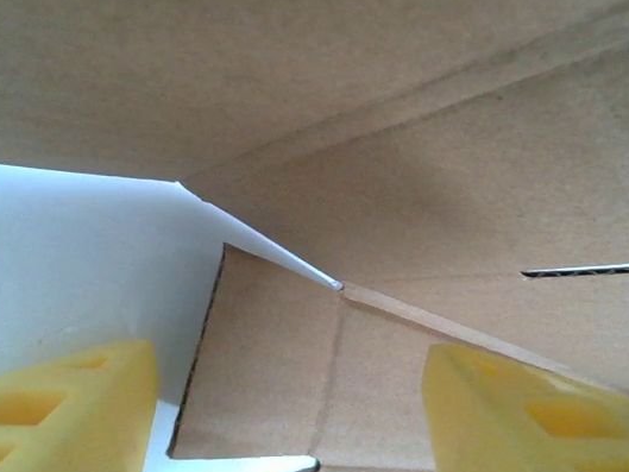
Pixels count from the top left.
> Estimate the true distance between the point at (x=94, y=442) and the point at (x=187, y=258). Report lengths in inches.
about 2 inches
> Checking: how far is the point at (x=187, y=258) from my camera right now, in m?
about 0.11 metres
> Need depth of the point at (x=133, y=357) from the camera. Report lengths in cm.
about 8 centimetres
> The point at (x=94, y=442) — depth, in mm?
about 67 millimetres
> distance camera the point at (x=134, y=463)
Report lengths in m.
about 0.08 metres
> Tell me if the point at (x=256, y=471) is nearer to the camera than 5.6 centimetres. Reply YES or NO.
NO
